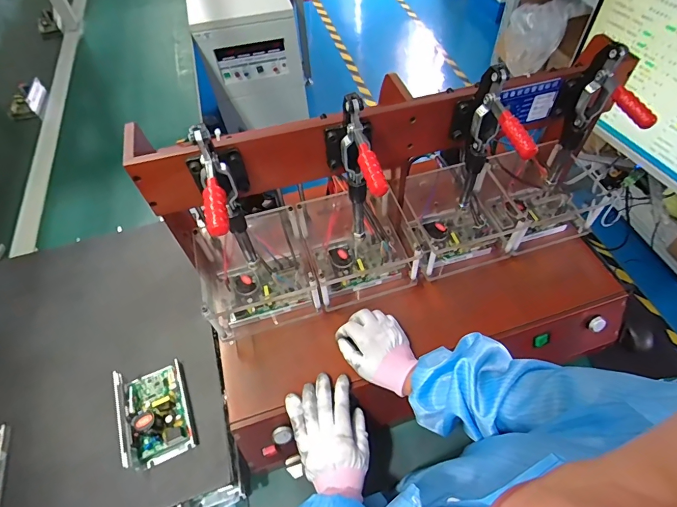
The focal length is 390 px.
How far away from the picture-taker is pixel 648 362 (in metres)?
0.684

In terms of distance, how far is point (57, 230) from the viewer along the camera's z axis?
0.910m

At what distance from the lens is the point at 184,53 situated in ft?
4.378

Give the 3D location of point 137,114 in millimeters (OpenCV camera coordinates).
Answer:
(-596, -414, 1198)

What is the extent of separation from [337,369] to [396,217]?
25.2cm

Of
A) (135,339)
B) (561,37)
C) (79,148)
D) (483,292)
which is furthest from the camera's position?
(561,37)

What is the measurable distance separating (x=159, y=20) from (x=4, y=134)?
75.1 centimetres

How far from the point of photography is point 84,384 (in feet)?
1.870

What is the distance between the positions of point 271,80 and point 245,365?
4.437 feet

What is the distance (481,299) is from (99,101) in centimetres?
124.3

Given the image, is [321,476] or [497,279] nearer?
[321,476]

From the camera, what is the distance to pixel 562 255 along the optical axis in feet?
2.078

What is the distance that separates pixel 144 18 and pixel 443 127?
150.4 cm

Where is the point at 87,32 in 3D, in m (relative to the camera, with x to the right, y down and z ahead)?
(-0.882, -0.782, 1.433)

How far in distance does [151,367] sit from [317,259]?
297 millimetres

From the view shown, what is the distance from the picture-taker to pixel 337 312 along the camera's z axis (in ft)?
1.963

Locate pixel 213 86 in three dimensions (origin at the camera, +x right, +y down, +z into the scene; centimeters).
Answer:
(-49.1, -66.3, 157.0)

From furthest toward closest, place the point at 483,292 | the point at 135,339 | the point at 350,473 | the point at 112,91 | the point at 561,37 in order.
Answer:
the point at 561,37, the point at 112,91, the point at 483,292, the point at 135,339, the point at 350,473

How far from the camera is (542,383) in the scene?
0.378 meters

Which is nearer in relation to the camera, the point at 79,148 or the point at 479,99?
the point at 479,99

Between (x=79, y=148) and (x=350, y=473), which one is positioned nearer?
(x=350, y=473)

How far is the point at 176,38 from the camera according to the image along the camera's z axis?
1386mm

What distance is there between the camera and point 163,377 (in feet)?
1.930
